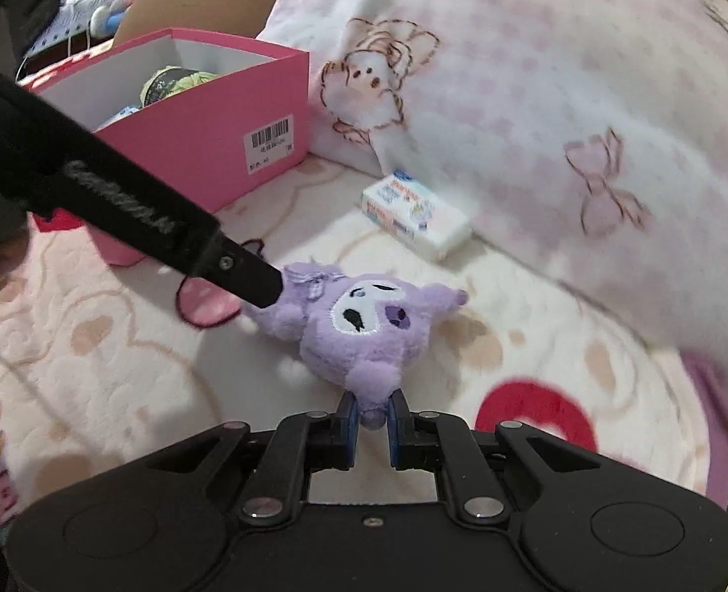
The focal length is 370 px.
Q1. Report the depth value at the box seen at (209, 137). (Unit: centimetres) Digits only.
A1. 23.5

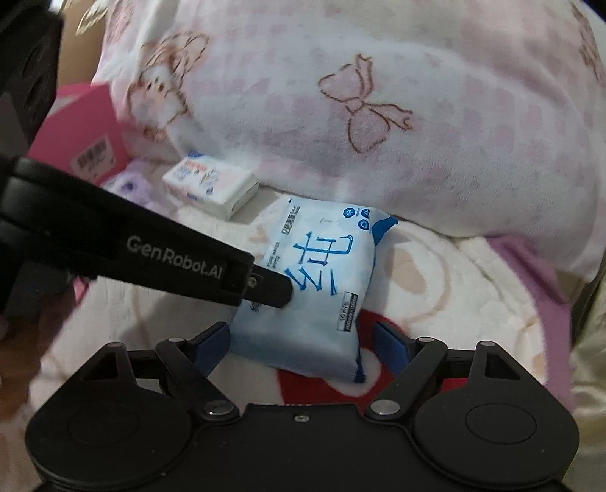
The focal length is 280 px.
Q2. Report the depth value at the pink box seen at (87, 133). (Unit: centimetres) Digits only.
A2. 19.1

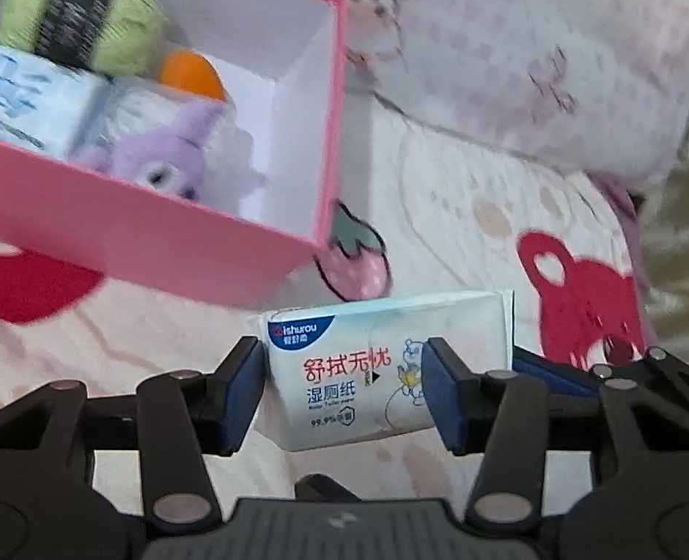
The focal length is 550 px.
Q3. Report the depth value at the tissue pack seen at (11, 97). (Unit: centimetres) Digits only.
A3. 27.9

